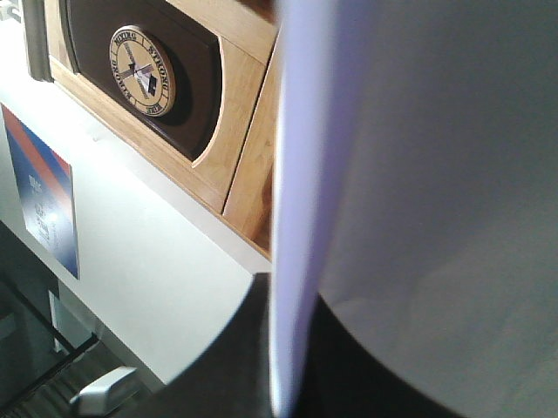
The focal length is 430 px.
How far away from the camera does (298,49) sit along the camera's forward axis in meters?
0.167

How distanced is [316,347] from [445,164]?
27.7cm

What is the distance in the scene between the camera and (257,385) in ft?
0.219

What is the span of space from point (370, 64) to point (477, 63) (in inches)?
2.74

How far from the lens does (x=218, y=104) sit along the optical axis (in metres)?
0.773

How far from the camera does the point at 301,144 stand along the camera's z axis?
0.101m

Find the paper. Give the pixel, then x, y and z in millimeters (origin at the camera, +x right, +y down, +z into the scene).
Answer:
(436, 219), at (128, 19, 353)

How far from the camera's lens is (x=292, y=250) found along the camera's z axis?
0.081 meters

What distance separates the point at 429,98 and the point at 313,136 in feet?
0.634

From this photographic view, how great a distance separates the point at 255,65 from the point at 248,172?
213mm

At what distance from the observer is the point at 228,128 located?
2.613 ft

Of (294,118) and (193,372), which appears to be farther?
(294,118)

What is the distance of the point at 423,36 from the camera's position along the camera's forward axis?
300 mm

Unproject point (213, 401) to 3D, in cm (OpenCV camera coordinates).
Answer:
(-0.9, 2.9, 6.1)

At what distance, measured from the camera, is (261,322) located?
88mm

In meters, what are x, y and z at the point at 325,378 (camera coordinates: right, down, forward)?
(0.007, 0.029, 0.069)

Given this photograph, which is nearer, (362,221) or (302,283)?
(302,283)

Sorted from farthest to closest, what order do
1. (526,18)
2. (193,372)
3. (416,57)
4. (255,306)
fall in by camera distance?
1. (416,57)
2. (526,18)
3. (255,306)
4. (193,372)
